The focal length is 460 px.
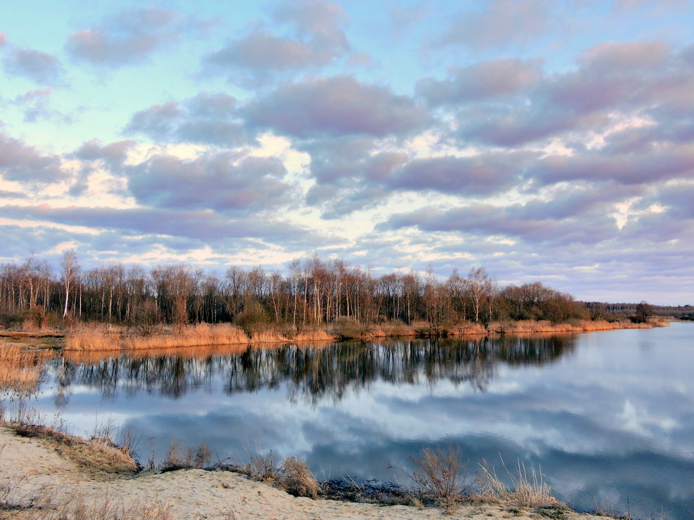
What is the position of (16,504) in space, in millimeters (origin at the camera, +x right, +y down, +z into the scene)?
(-4118, 3051, 5739)

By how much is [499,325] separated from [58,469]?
4949 centimetres

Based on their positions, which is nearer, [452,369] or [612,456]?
[612,456]

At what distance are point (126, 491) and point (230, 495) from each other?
1.67 metres

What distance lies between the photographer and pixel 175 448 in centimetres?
1011

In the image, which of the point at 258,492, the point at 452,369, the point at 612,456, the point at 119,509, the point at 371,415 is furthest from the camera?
the point at 452,369

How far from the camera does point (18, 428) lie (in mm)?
10921

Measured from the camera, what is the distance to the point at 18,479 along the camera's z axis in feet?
24.0

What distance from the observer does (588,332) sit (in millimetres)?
57194

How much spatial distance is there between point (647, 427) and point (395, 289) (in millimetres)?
57719

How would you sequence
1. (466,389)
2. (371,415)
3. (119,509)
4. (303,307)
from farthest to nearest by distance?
1. (303,307)
2. (466,389)
3. (371,415)
4. (119,509)

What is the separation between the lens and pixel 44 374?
21.7 metres

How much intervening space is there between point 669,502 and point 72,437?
13.0 metres

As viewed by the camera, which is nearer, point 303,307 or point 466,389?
point 466,389

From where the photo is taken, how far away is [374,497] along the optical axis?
28.1 ft

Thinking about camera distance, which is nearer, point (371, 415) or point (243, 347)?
point (371, 415)

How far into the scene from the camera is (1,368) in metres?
18.2

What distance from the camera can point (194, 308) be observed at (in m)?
64.0

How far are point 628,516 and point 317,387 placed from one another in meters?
14.8

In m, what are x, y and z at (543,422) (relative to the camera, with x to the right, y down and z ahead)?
(6.35, 5.26, 15.06)

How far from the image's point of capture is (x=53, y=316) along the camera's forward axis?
43058mm

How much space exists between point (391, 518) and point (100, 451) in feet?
22.4

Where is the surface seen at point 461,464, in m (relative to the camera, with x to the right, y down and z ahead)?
(2.55, 4.58, 10.41)
